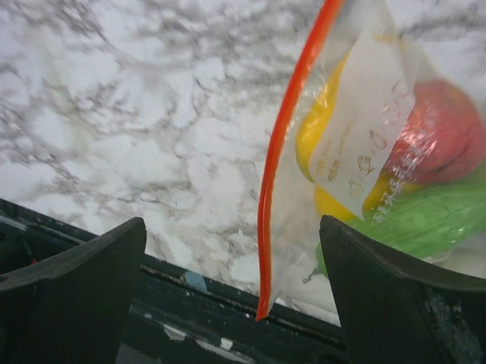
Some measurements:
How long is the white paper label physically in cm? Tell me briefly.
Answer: Maybe 10.7 centimetres.
